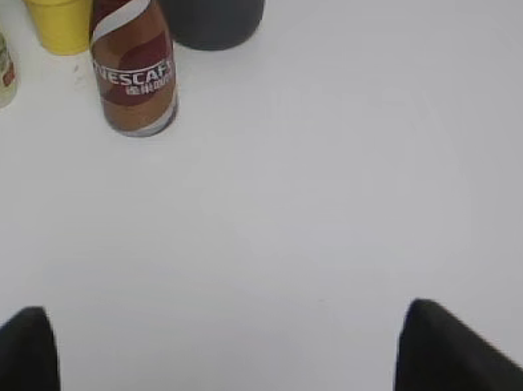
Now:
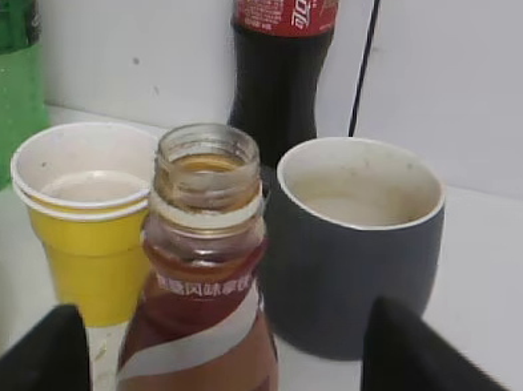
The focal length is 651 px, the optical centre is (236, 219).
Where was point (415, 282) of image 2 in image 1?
out of view
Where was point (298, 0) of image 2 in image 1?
out of view
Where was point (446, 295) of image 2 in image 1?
[282, 7]
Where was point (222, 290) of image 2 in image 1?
out of view
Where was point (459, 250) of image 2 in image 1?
out of view
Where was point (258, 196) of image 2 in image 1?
out of view
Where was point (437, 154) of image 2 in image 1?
out of view
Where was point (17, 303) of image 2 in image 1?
[18, 50]
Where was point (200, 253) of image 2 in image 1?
out of view
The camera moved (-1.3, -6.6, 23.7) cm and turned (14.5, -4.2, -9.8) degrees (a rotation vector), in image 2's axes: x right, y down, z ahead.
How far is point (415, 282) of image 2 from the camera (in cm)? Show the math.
In image 1: out of view, so can't triangulate
Estimated depth ≈ 29.2 cm
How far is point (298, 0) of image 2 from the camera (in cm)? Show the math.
In image 1: out of view, so can't triangulate
Estimated depth ≈ 33.8 cm
